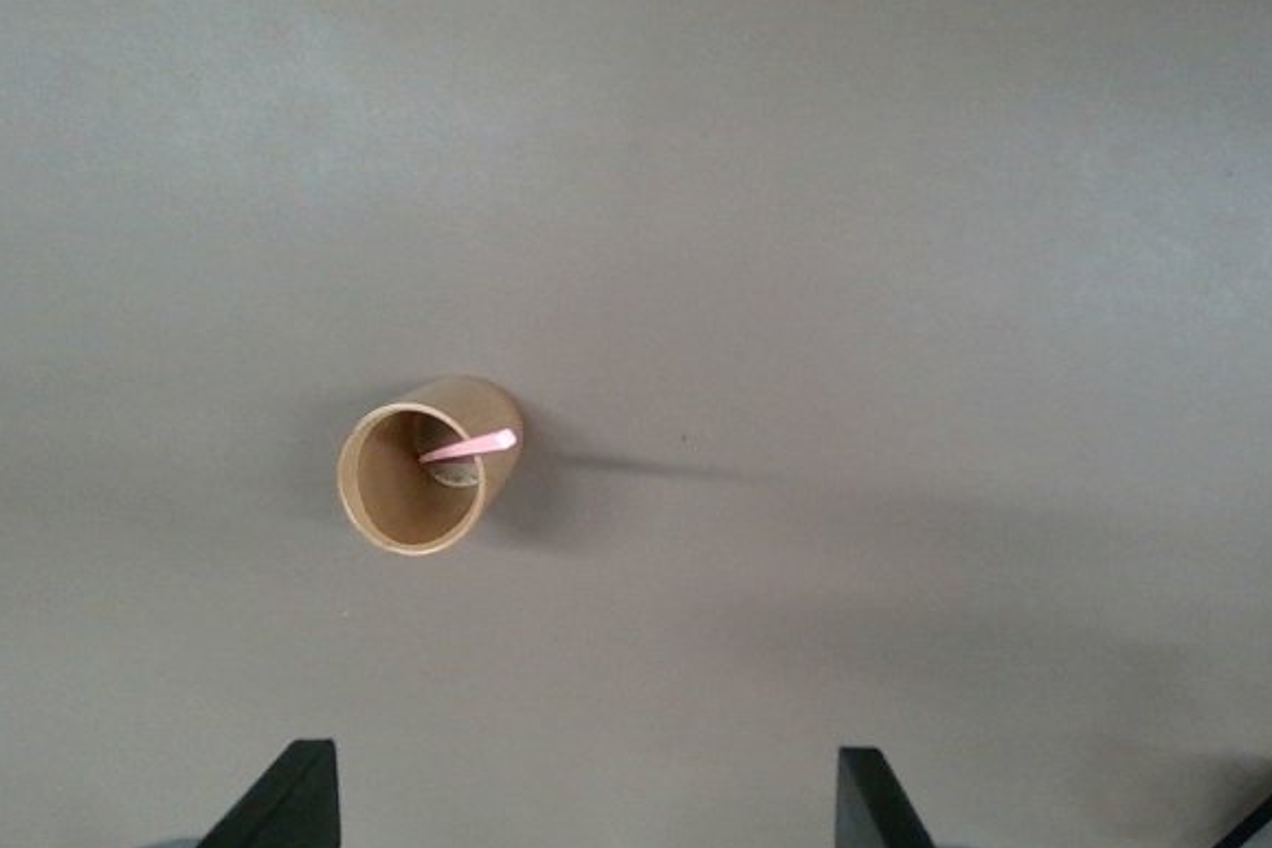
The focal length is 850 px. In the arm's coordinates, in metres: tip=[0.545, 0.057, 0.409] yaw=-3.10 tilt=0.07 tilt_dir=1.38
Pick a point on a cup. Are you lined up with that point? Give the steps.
Cup: at (409, 506)
Going straight down, the gripper lands at: (639, 430)
Error right in the image ≈ -0.136 m
Error up in the image ≈ -0.033 m
Image right, in the arm's axes = (cos(yaw), sin(yaw)) = (cos(-3.10), sin(-3.10)) = (-0.999, -0.042)
Image up, in the arm's axes = (-sin(yaw), cos(yaw)) = (0.042, -0.999)
Move = error right × image right + error up × image up = -0.136 × (-0.999, -0.042) + (-0.033) × (0.042, -0.999) = (0.134, 0.039) m
New position = tip + move = (0.545, 0.057) + (0.134, 0.039) = (0.679, 0.096) m
Length of the move = √(0.134² + 0.039²) = 0.140 m
Lined up (within 0.02 m)? 0.140 ≥ 0.02, so no
